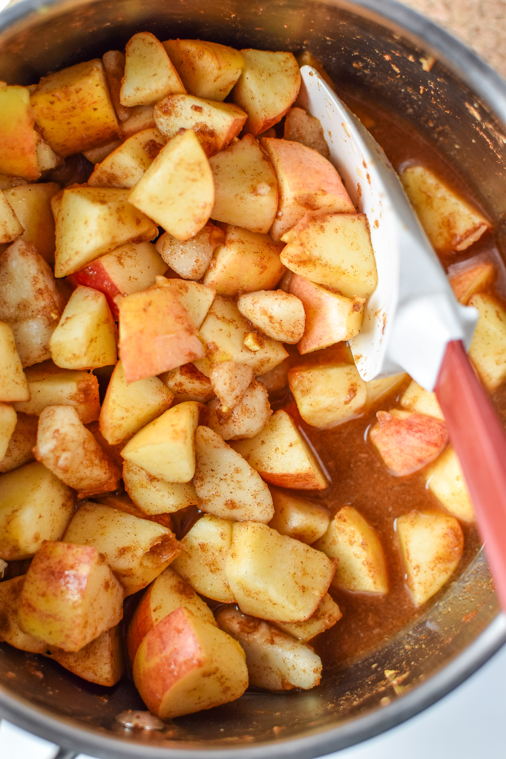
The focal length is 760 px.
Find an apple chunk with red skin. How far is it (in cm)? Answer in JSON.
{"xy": [188, 666], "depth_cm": 23.1}
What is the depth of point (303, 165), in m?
0.254
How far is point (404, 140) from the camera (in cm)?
27.7
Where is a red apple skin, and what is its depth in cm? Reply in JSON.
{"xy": [408, 441], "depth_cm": 26.7}
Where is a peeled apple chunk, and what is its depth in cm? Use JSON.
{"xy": [124, 543], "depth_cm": 24.7}
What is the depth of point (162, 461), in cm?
23.9
